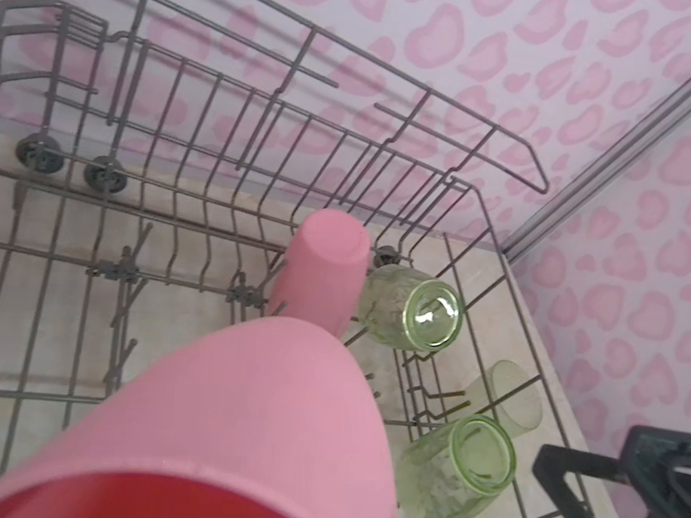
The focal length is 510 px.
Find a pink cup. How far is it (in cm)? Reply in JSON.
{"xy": [318, 285], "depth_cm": 41.3}
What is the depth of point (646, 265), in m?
0.791
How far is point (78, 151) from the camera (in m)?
0.476
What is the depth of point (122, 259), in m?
0.437
